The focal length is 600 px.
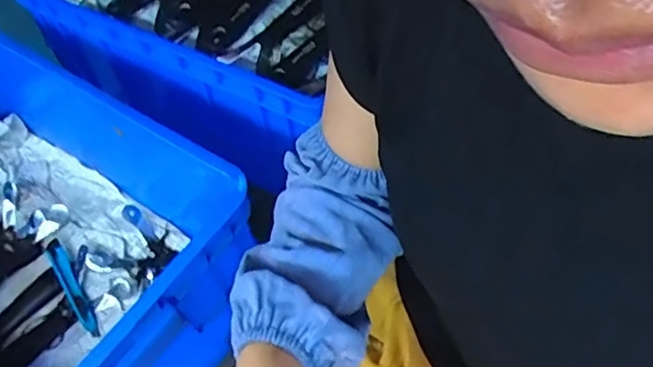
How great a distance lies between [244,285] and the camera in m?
0.366

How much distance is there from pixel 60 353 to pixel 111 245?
0.129m

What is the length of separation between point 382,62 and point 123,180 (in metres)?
0.550

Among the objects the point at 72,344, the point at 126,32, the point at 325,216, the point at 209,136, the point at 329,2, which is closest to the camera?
the point at 329,2

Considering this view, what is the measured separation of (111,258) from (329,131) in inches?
14.96

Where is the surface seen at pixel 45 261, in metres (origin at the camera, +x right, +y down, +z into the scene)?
(-0.327, 0.091, 0.699)

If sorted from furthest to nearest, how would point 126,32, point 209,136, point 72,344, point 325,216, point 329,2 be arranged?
point 209,136 → point 126,32 → point 72,344 → point 325,216 → point 329,2

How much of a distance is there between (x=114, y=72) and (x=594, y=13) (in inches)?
31.21

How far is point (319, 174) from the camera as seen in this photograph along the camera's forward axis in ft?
1.411

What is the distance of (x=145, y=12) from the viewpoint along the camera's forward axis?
29.59 inches

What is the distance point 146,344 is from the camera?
1.517 feet

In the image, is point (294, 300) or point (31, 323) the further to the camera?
point (31, 323)

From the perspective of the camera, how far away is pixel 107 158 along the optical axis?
0.803 metres

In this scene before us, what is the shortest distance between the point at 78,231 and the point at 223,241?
0.303 meters

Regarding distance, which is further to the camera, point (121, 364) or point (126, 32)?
point (126, 32)

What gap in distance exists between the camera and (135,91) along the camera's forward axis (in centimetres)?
82.7

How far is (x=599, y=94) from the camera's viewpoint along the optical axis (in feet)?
0.353

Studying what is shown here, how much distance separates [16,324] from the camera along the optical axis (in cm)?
66.1

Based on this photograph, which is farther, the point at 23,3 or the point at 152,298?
the point at 23,3

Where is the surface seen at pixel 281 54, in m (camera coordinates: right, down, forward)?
(-0.053, -0.151, 0.702)

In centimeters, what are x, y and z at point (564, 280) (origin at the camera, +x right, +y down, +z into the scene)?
(11.4, 4.7, 28.7)

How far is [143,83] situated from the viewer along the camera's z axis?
844 millimetres
